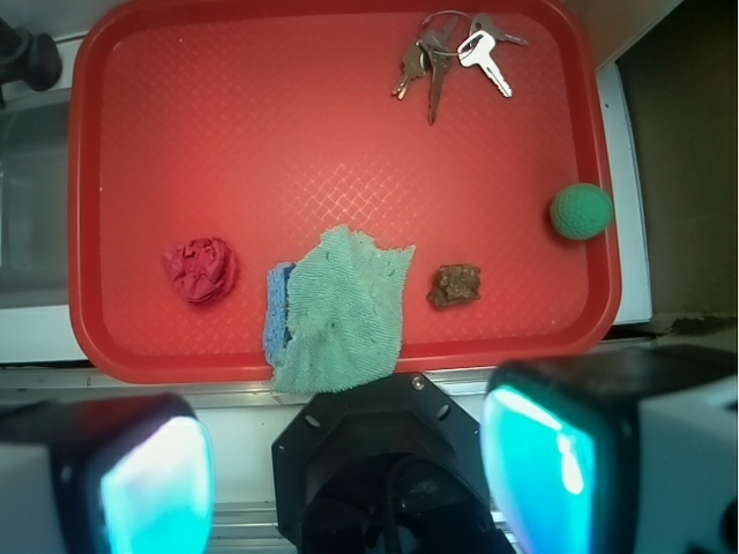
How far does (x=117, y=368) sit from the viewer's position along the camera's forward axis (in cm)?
28.6

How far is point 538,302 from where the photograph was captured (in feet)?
1.002

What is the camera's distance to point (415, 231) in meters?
0.308

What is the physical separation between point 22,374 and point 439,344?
0.366 m

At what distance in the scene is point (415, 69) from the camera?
0.313 meters

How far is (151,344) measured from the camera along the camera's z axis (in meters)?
0.302

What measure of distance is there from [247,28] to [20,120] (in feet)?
0.759

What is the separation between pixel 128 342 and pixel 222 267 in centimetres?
10.0

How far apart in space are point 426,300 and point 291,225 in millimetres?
124

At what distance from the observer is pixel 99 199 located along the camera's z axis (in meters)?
0.307

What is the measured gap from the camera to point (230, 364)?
292mm

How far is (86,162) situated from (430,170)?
0.284 metres

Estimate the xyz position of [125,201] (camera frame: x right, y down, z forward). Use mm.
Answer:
(-187, -67, 308)

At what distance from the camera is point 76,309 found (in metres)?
0.288

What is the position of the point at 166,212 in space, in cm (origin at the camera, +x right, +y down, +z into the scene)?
(-15.1, -5.7, 30.8)

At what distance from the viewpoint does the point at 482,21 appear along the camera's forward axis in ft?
1.036

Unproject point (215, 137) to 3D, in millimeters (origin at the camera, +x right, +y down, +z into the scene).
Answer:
(-113, -120, 312)

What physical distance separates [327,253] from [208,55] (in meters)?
0.203
